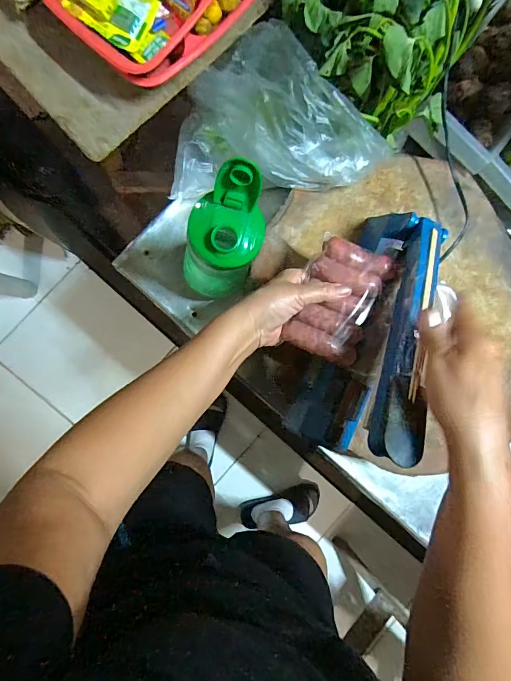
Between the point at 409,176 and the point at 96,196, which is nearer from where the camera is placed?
the point at 409,176

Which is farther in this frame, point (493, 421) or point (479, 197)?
point (479, 197)

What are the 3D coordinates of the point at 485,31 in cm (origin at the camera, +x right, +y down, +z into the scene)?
(34.7, -46.5, 58.6)

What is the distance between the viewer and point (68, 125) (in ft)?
1.433

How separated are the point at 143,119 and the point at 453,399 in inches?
17.18

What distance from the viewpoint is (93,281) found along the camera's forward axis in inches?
47.47

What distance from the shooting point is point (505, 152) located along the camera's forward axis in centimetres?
53.5

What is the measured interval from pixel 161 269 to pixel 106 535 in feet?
1.251

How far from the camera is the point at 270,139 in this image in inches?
19.08

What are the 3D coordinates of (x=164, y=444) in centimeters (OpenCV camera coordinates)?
(-8.3, 9.5, 35.4)

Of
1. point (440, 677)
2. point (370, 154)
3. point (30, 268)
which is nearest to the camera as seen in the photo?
point (440, 677)

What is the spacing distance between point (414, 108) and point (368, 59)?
0.274 ft

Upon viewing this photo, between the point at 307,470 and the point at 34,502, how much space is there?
1110 mm

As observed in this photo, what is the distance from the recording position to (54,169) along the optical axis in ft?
3.541

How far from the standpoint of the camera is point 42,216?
42.98 inches

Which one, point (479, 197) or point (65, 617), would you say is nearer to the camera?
point (65, 617)

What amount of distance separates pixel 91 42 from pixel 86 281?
35.41 inches

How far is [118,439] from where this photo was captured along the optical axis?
0.322 meters

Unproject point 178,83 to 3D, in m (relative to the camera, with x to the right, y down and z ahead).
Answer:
(-0.088, -0.295, 0.447)

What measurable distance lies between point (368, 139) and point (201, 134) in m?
0.222

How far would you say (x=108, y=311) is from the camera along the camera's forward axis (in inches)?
49.02

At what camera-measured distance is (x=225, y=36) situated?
1.487 feet

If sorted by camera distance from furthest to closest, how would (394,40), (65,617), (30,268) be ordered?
(30,268) > (394,40) > (65,617)
